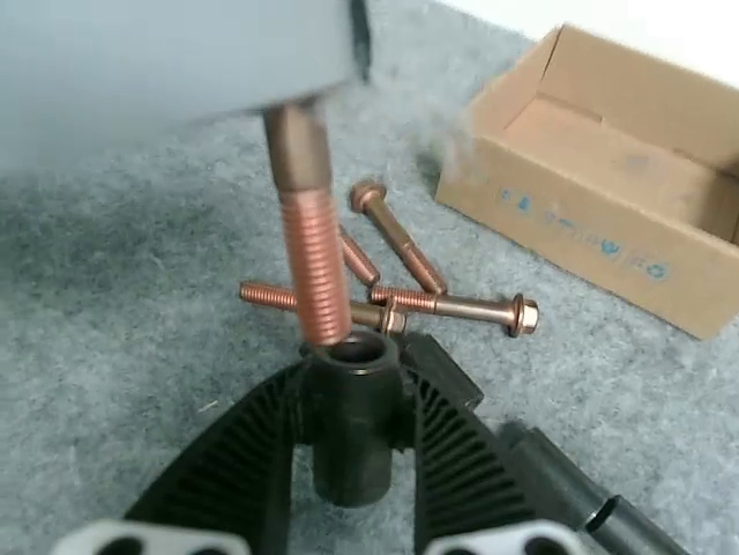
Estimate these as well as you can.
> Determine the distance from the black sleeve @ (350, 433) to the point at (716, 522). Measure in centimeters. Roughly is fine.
Best guess: 17 cm.
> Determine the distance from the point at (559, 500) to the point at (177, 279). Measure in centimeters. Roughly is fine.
Best guess: 18 cm.
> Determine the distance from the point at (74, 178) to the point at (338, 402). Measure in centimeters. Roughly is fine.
Best guess: 23 cm.
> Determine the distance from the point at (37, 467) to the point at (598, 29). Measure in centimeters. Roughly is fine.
Best guess: 45 cm.
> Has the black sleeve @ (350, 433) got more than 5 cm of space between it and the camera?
Yes.
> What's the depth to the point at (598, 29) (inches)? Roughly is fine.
Looks like 16 in.
